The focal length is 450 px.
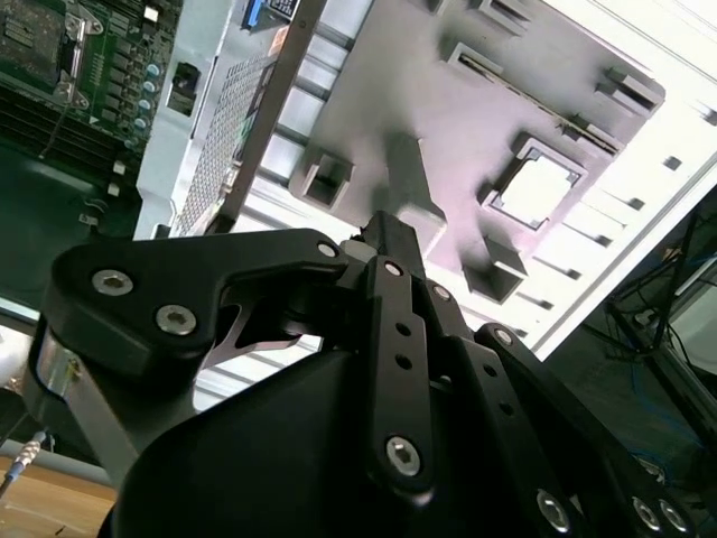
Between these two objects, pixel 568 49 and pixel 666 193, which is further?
pixel 666 193

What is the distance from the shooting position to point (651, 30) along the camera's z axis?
30.4cm

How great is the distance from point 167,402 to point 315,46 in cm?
30.4

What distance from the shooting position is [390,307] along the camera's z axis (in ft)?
0.336

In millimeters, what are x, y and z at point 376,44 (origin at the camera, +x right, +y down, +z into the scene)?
(14, -156, 311)

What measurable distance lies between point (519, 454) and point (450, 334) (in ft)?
0.126

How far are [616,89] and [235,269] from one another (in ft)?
1.028

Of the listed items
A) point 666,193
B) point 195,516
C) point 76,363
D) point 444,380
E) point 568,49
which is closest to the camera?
point 195,516

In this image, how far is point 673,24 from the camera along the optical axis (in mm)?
302

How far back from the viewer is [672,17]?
0.983 feet

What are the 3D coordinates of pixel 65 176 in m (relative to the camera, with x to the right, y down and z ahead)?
(-0.236, -0.072, 0.355)

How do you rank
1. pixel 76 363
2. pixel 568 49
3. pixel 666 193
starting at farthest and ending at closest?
1. pixel 666 193
2. pixel 568 49
3. pixel 76 363

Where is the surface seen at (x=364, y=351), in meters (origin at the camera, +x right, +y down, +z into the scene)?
(0.002, 0.017, 0.091)

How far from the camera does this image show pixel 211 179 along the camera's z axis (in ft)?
0.893

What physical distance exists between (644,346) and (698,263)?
25.2 cm

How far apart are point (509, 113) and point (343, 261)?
0.269 metres

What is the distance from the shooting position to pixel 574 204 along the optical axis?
0.368 m

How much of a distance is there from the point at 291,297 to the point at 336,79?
0.852 ft

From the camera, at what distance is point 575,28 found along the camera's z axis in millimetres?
301

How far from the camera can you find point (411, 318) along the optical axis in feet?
0.338

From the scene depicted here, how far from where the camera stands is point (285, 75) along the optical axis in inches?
12.35

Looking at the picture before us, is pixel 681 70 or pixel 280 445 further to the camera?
pixel 681 70

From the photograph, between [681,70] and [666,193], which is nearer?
[681,70]
